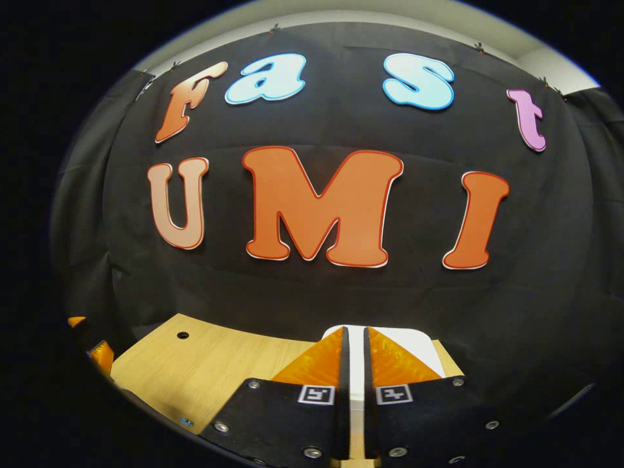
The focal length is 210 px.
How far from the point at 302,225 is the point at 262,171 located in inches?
6.74

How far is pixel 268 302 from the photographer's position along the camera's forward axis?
0.579m

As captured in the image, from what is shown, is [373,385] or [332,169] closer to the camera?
[373,385]

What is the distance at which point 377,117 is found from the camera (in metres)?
0.380

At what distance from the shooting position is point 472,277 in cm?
46.0

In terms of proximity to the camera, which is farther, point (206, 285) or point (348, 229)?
point (206, 285)

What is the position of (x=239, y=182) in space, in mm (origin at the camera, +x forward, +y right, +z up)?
(472, -180, 138)

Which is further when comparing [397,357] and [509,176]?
[509,176]

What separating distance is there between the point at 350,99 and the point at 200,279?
27.97 inches

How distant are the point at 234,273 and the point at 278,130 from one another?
1.438 feet

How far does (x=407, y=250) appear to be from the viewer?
465 millimetres

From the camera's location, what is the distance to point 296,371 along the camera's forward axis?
0.277 ft

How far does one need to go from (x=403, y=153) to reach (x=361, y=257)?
296 mm

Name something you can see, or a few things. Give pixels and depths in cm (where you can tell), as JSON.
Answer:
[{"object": "bin lid", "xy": [422, 342]}, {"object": "table", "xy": [207, 370], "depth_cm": 44.5}]

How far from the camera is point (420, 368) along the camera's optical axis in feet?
0.242

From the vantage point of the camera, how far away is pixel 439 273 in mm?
471

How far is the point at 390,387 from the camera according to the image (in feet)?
0.191

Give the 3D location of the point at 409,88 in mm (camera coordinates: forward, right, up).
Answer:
(339, 206, 401)
